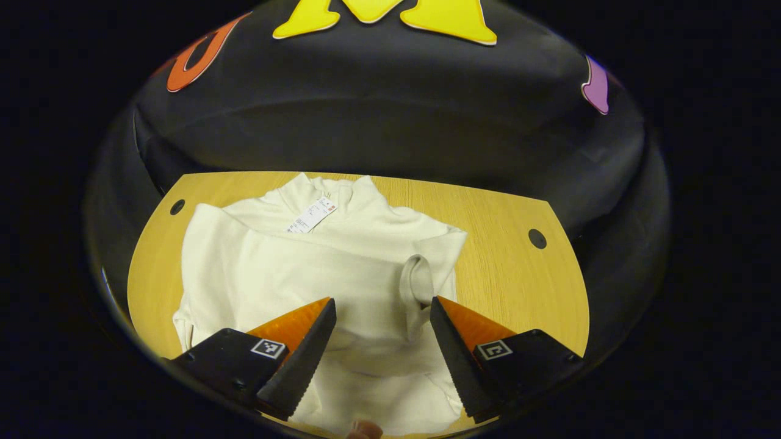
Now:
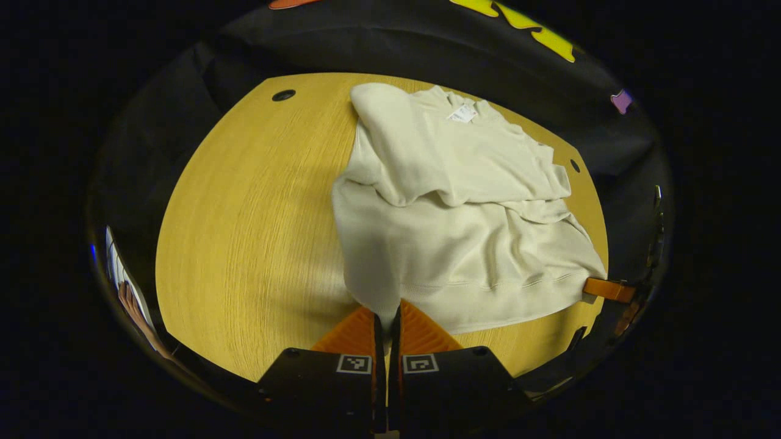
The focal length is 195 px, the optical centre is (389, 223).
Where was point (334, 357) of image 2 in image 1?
on the gripper
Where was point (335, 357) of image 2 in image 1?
on the gripper
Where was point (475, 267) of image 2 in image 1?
hidden
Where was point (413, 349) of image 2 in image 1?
on the gripper
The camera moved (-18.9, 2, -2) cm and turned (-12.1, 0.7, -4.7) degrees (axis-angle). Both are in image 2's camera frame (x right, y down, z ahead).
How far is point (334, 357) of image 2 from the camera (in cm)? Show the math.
Same point in image 1: it moves with the camera, so can't triangulate
Estimated depth ~ 6.1 cm
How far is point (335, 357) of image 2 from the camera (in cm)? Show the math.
Same point in image 1: it moves with the camera, so can't triangulate
Estimated depth ~ 6.1 cm
